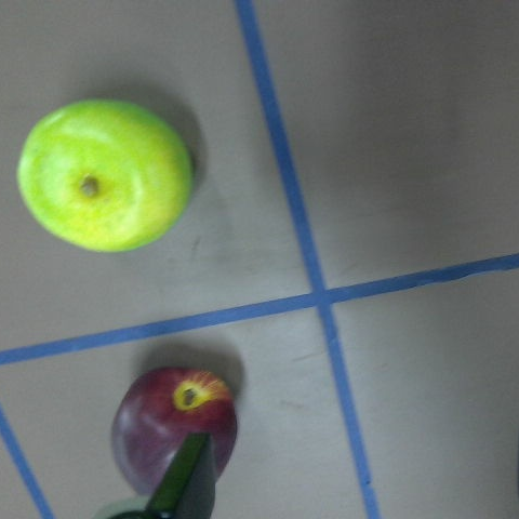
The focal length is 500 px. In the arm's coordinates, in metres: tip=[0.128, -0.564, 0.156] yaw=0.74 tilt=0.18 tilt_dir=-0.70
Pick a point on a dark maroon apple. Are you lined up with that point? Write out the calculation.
Dark maroon apple: pixel (171, 402)
Where the gripper would land: (339, 279)
Gap right in the image ≈ -0.100 m
Gap up in the image ≈ -0.059 m
Image right, in the arm's axes = (cos(yaw), sin(yaw)) = (cos(0.74), sin(0.74)) = (0.738, 0.674)
Image up, in the arm's axes = (-sin(yaw), cos(yaw)) = (-0.674, 0.738)
Move = gap right × image right + gap up × image up = -0.100 × (0.738, 0.674) + (-0.059) × (-0.674, 0.738) = (-0.034, -0.111) m
Target = tip + move = (0.128, -0.564) + (-0.034, -0.111) = (0.094, -0.675) m
Distance to move = √((-0.034)² + (-0.111)²) = 0.116 m
Lined up (within 0.02 m)? 0.116 ≥ 0.02, so no
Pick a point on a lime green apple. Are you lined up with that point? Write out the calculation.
Lime green apple: pixel (106, 172)
Where the gripper would land: (339, 279)
Gap right in the image ≈ -0.115 m
Gap up in the image ≈ 0.075 m
Image right, in the arm's axes = (cos(yaw), sin(yaw)) = (cos(0.74), sin(0.74)) = (0.738, 0.674)
Image up, in the arm's axes = (-sin(yaw), cos(yaw)) = (-0.674, 0.738)
Move = gap right × image right + gap up × image up = -0.115 × (0.738, 0.674) + 0.075 × (-0.674, 0.738) = (-0.135, -0.022) m
Target = tip + move = (0.128, -0.564) + (-0.135, -0.022) = (-0.007, -0.586) m
Distance to move = √((-0.135)² + (-0.022)²) = 0.137 m
Lined up (within 0.02 m)? 0.137 ≥ 0.02, so no
